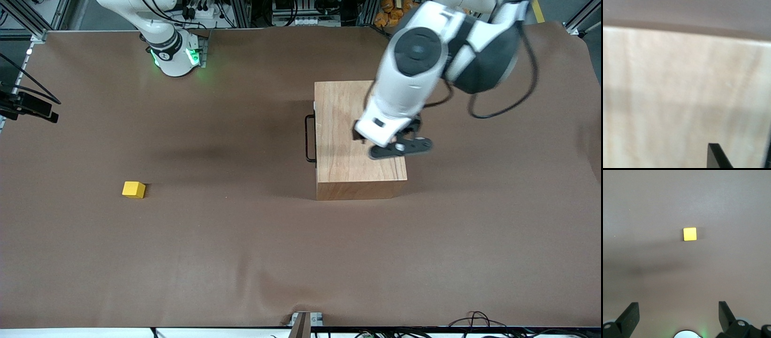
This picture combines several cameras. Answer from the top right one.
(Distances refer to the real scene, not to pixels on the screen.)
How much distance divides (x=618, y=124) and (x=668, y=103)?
7.5 centimetres

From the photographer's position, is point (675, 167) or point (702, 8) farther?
point (702, 8)

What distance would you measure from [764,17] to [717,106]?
266 millimetres

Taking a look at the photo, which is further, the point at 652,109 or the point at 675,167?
the point at 675,167

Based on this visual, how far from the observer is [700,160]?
1.045ft

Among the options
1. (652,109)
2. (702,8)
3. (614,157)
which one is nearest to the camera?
(652,109)

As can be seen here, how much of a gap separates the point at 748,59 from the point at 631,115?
6.39 inches

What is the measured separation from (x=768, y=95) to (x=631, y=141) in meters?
0.19

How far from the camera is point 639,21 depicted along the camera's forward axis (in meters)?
0.46

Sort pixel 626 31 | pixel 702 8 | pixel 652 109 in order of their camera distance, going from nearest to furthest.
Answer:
pixel 626 31, pixel 652 109, pixel 702 8

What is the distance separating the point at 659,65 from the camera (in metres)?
0.28

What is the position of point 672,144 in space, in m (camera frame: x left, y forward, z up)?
(0.021, 0.312, -0.081)

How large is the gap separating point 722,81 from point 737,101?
0.03 metres

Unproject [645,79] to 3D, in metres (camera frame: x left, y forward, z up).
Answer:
(0.053, 0.286, 0.005)

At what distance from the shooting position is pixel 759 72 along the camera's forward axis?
28.2 centimetres

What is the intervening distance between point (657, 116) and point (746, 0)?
0.31 m

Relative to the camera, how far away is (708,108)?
0.972ft

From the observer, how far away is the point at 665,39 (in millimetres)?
272

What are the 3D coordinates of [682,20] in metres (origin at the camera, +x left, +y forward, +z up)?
(0.009, 0.469, 0.131)

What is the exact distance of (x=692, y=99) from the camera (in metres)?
0.29

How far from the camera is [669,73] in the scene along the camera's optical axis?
11.17 inches

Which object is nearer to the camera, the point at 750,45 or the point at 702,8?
the point at 750,45

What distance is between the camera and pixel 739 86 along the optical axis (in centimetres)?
28.8
